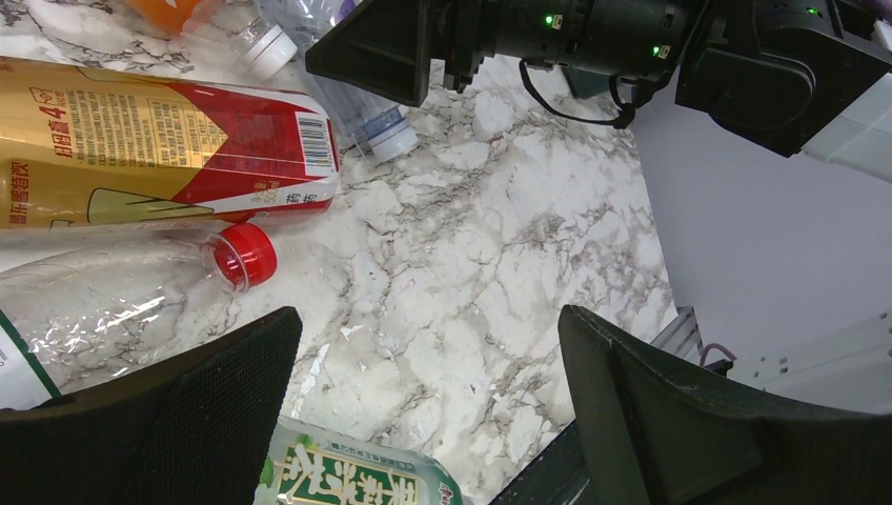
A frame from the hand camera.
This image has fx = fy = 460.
**Side offset from my fingertips to the red cap? Answer in a sentence.**
My estimate is 3.6 inches to the left.

**After a 6 inches push forward along its pointing axis, is the end effector still shy of the red cap?**
no

